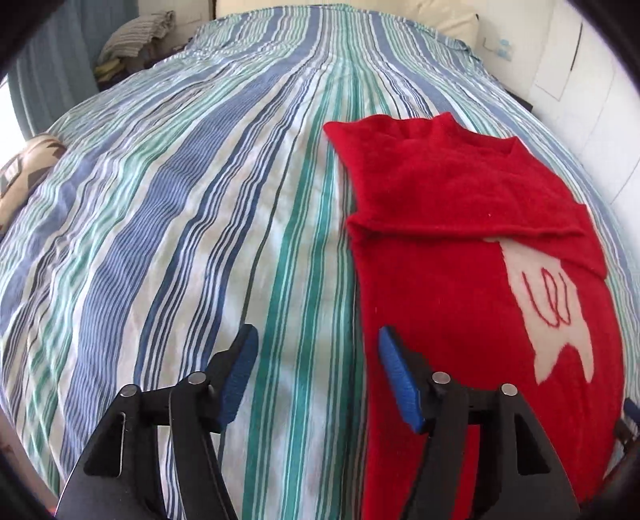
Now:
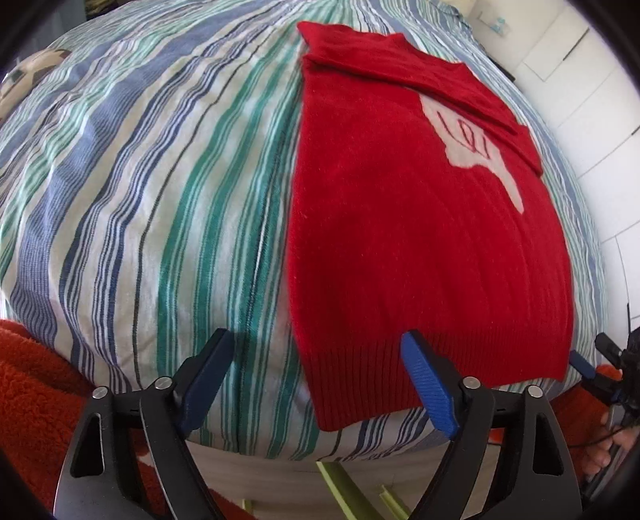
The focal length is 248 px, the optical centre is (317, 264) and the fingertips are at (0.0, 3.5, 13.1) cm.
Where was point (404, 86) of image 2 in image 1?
[483, 239]
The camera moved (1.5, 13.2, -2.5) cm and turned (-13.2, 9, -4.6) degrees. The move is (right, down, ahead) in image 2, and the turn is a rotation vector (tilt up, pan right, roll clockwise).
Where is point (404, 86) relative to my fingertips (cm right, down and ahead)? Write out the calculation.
Same point in image 1: (483, 239)
Lens distortion: too large to triangulate
Estimated depth ~ 19.3 cm
Right of the camera ~ 8.8 cm
Down from the camera ~ -18.2 cm
Offset = (right, down, depth) - fingertips = (8.8, -18.2, 19.3) - (0.0, 3.5, 13.1) = (8.8, -21.7, 6.2) cm
If I closed now, would that point be between the fingertips? no
